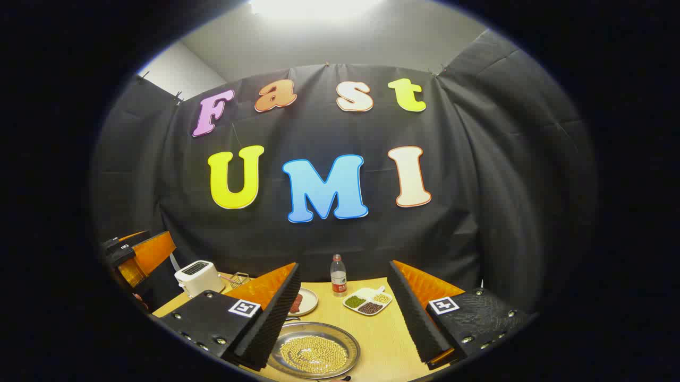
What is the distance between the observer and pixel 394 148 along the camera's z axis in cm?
72.0

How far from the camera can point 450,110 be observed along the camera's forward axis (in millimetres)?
687

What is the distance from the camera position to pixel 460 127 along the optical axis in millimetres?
675

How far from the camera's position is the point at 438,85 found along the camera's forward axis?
2.301 ft

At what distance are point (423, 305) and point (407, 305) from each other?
1.7cm

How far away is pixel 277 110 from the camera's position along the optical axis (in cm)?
70.8

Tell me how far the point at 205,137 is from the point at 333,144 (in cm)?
73.4

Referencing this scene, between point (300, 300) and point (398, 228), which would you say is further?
point (398, 228)

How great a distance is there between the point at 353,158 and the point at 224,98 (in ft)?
2.93

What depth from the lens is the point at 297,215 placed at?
72.0cm

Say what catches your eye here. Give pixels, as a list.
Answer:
- pot (314, 352)
- water bottle (339, 276)
- small wire basket (240, 278)
- white toaster (199, 276)
- table (382, 329)

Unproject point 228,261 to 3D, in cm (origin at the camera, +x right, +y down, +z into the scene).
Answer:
(-58.8, 39.6, 68.1)

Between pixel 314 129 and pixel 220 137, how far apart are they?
0.52 m

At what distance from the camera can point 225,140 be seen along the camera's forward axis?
689 mm

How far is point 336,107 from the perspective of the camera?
0.72 metres

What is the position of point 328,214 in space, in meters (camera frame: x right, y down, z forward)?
(-0.055, 0.095, 0.723)

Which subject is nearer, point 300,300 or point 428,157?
point 300,300
